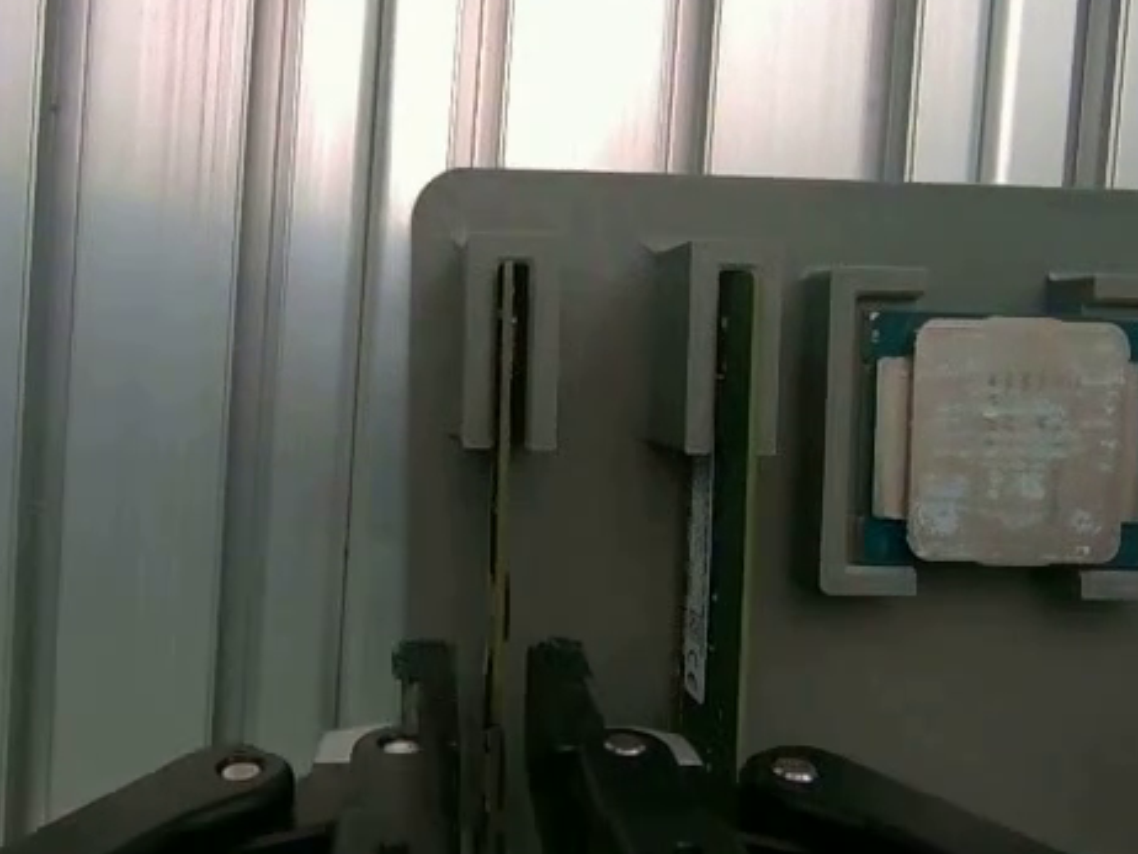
The span of the square silver processor from edge to edge is 39 millimetres.
The image puts the grey holder at a depth of 180 millimetres.
The distance of the square silver processor near x=1013, y=441 from the grey holder near x=607, y=582 is about 75 millimetres.
The image puts the ram at a depth of 156 millimetres.
The camera is separated from the square silver processor by 168 millimetres.
